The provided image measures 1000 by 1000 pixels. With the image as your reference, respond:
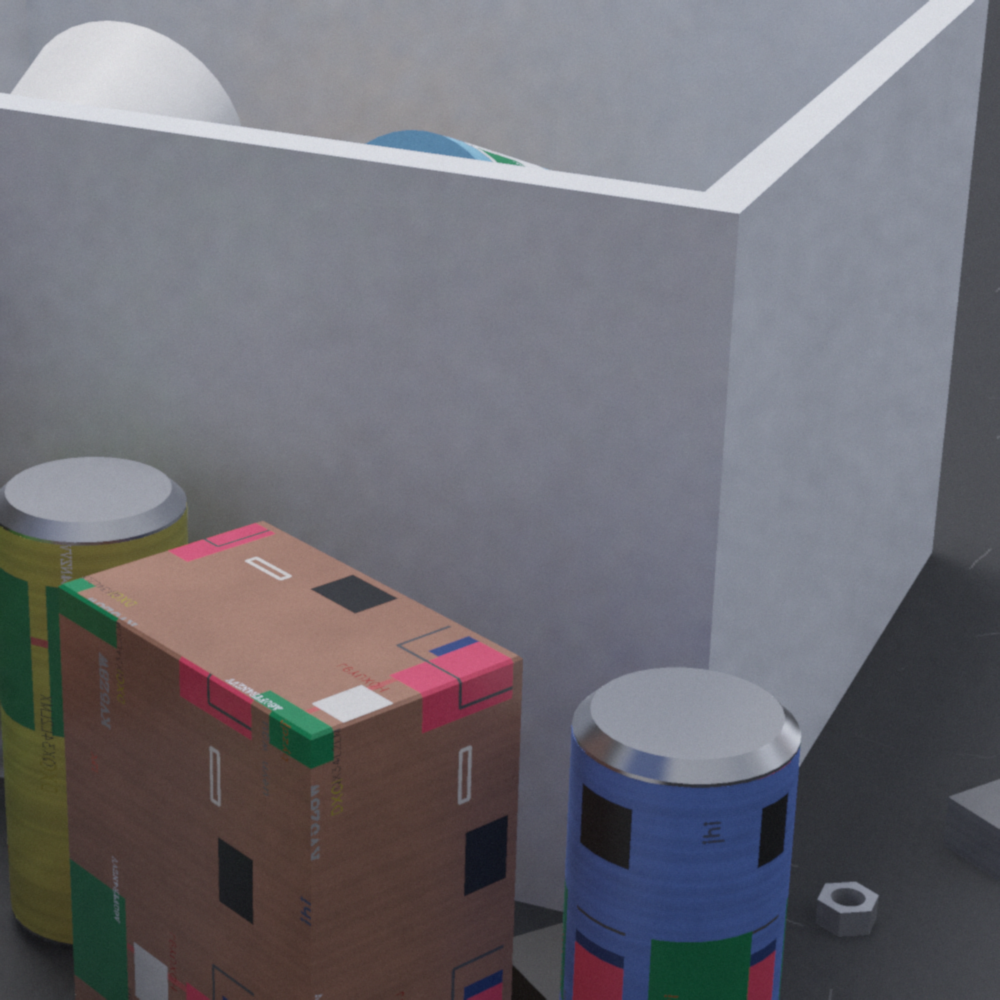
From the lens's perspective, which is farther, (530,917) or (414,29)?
(414,29)

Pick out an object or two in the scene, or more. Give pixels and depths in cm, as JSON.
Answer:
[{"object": "nut", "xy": [847, 909], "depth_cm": 77.0}]

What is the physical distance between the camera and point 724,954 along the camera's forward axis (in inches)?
24.00

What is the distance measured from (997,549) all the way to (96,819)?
487 mm

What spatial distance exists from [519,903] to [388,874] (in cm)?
19.8

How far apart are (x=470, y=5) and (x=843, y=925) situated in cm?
40.1

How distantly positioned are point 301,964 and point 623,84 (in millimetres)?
484

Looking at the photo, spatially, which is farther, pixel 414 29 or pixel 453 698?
pixel 414 29

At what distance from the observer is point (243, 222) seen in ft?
2.415

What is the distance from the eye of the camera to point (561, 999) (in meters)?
0.639

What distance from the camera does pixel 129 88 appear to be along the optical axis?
88.5 centimetres

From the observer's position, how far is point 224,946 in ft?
2.002

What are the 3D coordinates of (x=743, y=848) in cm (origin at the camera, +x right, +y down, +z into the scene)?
(5.5, 7.9, 60.0)

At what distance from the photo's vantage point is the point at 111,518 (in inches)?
27.69

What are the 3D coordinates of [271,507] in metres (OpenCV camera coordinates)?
(-0.066, 0.002, 0.767)

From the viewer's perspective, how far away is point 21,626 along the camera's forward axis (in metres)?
0.714

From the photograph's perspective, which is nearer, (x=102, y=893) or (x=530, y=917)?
(x=102, y=893)

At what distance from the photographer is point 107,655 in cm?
61.8
